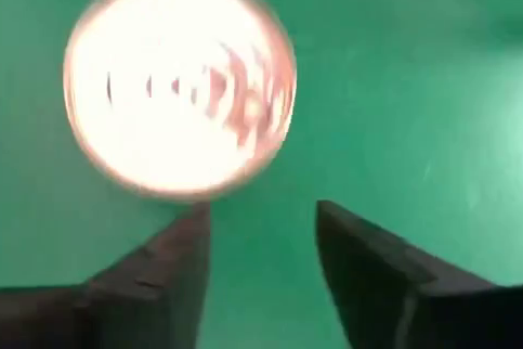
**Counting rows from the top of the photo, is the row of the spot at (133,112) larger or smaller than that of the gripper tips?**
smaller

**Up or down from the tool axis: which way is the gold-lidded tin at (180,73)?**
up

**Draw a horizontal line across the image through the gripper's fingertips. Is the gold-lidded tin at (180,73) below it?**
no

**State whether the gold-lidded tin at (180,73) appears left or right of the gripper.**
left

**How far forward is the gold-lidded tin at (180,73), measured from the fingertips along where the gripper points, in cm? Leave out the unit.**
4.3

